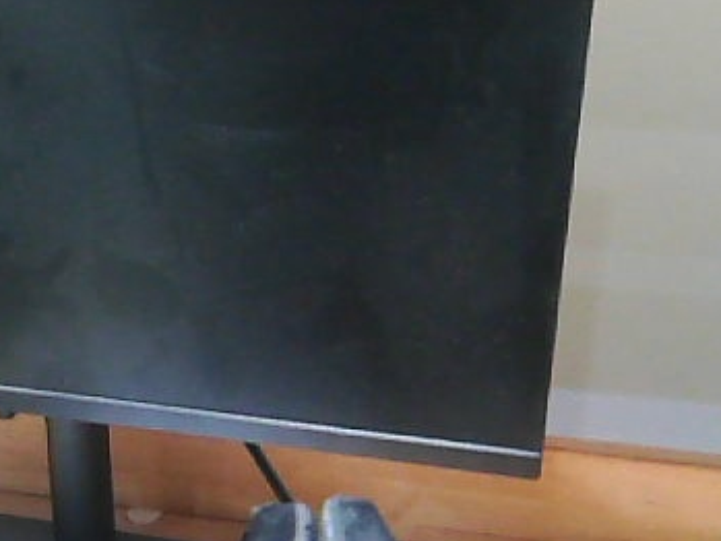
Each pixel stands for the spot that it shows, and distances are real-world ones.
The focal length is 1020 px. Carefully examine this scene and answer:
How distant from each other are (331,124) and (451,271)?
8.0 centimetres

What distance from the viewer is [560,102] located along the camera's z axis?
0.416m

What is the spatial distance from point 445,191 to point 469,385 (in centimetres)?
8.6

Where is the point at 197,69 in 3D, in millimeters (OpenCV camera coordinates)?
(-68, -85, 432)

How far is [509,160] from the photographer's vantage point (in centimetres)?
42.2

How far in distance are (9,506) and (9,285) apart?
0.907 ft

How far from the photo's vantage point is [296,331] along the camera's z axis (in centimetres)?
45.3

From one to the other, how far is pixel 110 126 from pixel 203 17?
63mm

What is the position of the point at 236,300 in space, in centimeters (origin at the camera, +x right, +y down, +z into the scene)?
(-5.5, 1.3, 45.5)

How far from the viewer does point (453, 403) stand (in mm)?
450

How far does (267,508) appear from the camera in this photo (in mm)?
110

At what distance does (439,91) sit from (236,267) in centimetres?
11.6

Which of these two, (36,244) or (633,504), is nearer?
(36,244)

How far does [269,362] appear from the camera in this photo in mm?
459

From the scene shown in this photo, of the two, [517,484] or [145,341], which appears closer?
[145,341]

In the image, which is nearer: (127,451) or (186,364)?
(186,364)

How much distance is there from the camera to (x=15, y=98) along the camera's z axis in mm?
449

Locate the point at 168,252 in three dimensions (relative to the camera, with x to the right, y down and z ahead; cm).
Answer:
(-8.6, -0.8, 45.5)

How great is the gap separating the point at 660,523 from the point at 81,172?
0.418 meters

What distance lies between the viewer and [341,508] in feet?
0.373

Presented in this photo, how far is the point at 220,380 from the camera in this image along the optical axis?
0.465m
